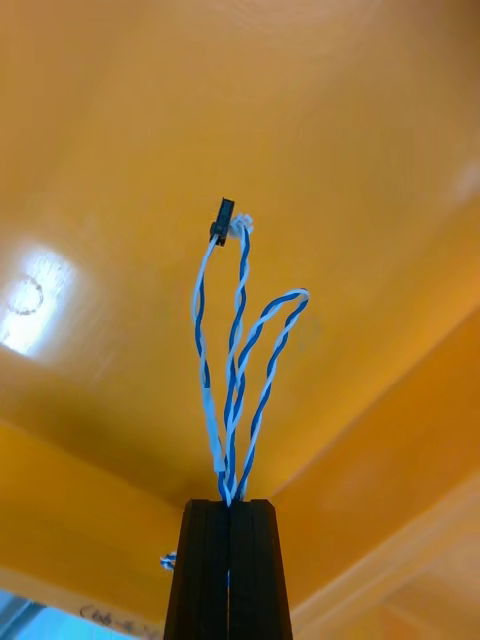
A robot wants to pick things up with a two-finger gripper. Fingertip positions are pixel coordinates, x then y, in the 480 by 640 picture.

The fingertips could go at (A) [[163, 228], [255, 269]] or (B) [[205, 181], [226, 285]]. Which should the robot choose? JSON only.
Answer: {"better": "A", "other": "slips"}

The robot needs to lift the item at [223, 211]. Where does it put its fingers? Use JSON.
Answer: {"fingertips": [[183, 229], [244, 253]]}

